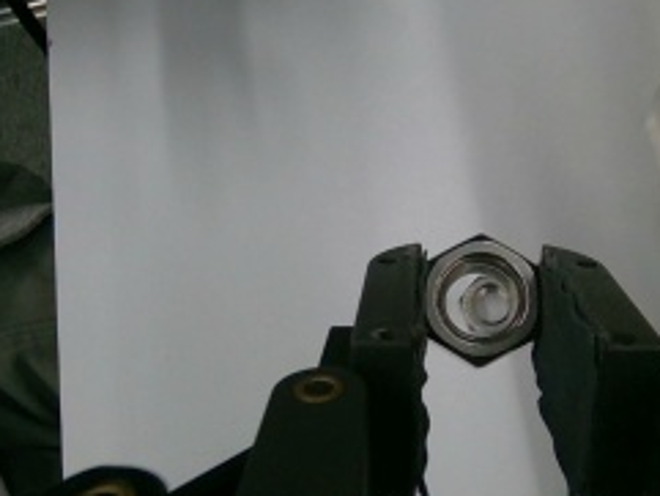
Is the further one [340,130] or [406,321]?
[340,130]

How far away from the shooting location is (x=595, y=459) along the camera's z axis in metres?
0.070

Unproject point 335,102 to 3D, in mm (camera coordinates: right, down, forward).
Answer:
(3, -63, 261)

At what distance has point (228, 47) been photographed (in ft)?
0.928

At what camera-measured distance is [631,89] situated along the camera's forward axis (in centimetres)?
22.8

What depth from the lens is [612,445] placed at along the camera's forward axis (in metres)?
0.069

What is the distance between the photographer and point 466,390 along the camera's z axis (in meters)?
0.211

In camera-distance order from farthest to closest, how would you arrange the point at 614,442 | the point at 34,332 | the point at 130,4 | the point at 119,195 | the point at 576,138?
1. the point at 34,332
2. the point at 130,4
3. the point at 119,195
4. the point at 576,138
5. the point at 614,442

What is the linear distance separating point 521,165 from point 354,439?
0.631ft

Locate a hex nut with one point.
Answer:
[480, 300]

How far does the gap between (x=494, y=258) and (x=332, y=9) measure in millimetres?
212

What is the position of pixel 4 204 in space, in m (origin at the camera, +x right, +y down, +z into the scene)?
(-0.239, -0.033, 0.483)

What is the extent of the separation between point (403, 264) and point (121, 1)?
0.267 metres

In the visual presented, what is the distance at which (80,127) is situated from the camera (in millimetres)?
288

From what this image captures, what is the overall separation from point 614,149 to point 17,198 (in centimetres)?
43.1

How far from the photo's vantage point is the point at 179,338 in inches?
9.69

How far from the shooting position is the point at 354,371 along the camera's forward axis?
0.074 metres

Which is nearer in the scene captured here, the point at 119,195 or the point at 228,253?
the point at 228,253
